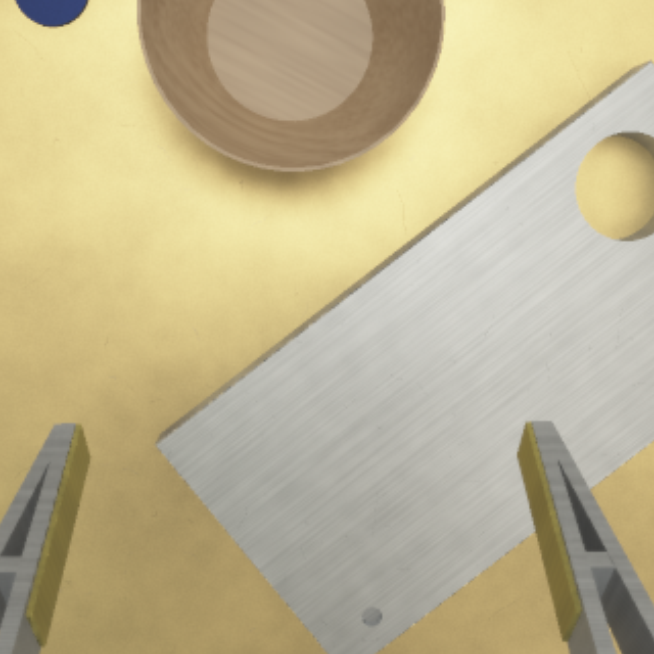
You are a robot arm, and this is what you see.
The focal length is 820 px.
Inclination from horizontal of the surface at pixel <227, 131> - 60 deg
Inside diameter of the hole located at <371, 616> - 7 mm
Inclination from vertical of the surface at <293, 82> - 90 deg
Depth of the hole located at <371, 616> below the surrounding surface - 4 mm
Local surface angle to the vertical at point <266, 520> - 90 deg
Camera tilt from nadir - 9 deg
